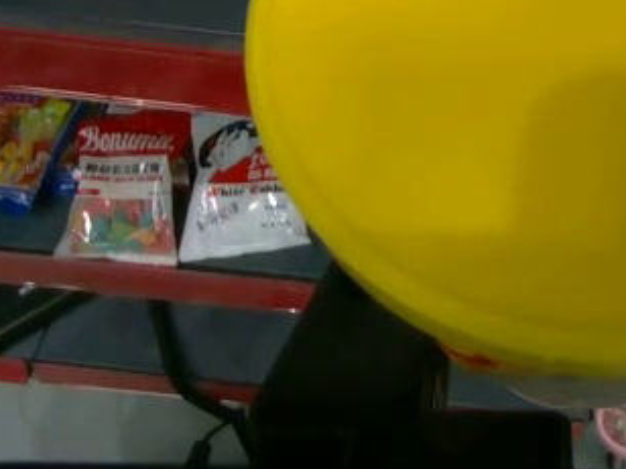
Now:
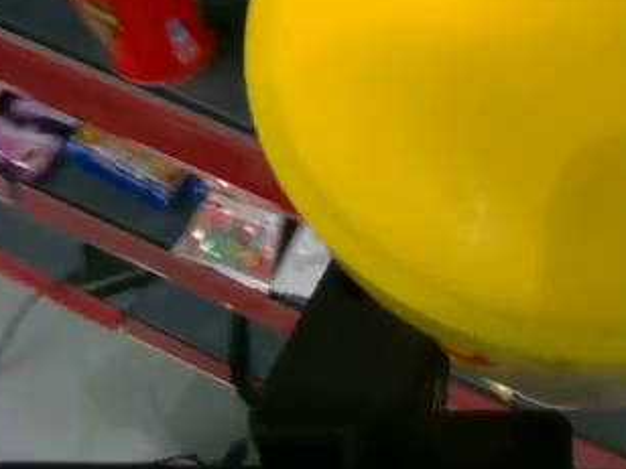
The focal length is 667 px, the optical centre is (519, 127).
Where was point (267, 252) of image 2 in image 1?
[164, 224]
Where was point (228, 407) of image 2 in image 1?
[175, 422]
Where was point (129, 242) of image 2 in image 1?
[1, 261]
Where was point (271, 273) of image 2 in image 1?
[175, 244]
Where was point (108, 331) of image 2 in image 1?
[18, 387]
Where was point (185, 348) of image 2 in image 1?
[113, 374]
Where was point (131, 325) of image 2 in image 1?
[42, 372]
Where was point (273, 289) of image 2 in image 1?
[180, 259]
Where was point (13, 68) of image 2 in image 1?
out of view
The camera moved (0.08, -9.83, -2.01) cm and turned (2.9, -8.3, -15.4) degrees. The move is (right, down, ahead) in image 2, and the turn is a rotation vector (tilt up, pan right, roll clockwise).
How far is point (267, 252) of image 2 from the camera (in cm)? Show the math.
In image 1: (164, 224)
Lens distortion: small
With the camera's turn undone = (164, 224) rotated by (-2.9, 8.3, 15.4) degrees = (261, 171)
Parallax in y = 171 − 252 = -81 px
Pixels from centre = 171 − 127 = 44 px
Depth = (focal length × move down − pixels from centre × move ahead) / parallax = (667 × (-9.83) − 44 × (-2.01)) / (-81) = (-6556.61 − (-88.44)) / (-81) = -6468.17 / (-81) = 79.9 cm
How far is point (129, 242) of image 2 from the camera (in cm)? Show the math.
In image 1: (1, 261)
Lens distortion: small
With the camera's turn undone = (1, 261) rotated by (-2.9, 8.3, 15.4) degrees = (119, 163)
Parallax in y = 163 − 242 = -79 px
Pixels from centre = 163 − 127 = 36 px
Depth = (focal length × move down − pixels from centre × move ahead) / parallax = (667 × (-9.83) − 36 × (-2.01)) / (-79) = (-6556.61 − (-72.36)) / (-79) = -6484.25 / (-79) = 82.1 cm
